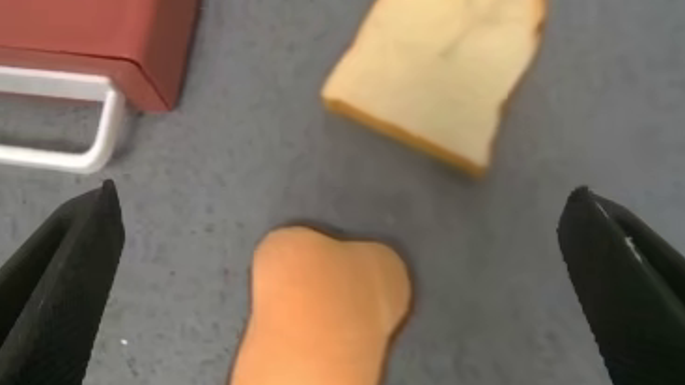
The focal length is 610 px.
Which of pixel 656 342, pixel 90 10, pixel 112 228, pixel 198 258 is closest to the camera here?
pixel 656 342

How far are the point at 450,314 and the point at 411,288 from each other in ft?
0.090

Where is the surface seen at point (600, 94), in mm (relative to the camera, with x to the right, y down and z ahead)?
(161, -61, 399)

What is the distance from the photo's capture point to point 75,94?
0.369m

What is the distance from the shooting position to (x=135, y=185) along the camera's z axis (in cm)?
39.1

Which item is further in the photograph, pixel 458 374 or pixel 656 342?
pixel 458 374

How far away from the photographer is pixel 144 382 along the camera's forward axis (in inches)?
14.07

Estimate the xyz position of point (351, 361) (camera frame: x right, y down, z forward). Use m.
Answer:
(0.005, 0.095, 0.337)

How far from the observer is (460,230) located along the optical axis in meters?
0.377

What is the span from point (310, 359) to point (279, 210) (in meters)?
0.098

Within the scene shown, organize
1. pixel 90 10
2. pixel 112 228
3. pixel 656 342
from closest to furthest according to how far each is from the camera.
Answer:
pixel 656 342
pixel 112 228
pixel 90 10

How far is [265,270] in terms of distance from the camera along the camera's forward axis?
353 mm

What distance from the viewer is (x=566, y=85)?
0.401m

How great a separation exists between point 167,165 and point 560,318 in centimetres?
26.2

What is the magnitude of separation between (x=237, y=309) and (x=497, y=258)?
0.161m

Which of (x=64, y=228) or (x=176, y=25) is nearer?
(x=64, y=228)

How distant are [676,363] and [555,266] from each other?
291 millimetres

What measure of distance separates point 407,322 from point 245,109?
0.173 metres

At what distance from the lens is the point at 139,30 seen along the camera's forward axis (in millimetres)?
335

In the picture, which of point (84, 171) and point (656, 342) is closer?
point (656, 342)

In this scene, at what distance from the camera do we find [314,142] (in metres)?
0.396

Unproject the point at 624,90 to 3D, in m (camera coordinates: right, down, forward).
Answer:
(0.176, -0.063, 0.399)

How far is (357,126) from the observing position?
1.307ft
